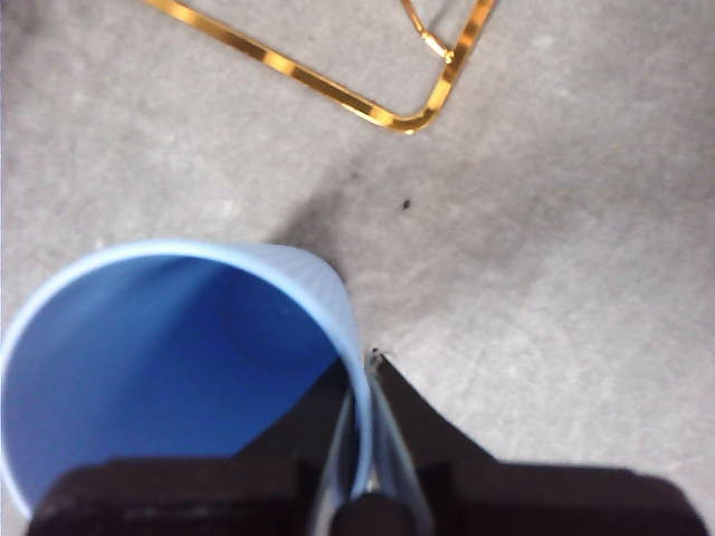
the spot at pixel (692, 346) depth estimate:
8 inches
the spot at pixel (330, 428) distance to camera:
4 inches
3D distance between the spot at pixel (330, 428) and the spot at pixel (384, 154):
5 inches
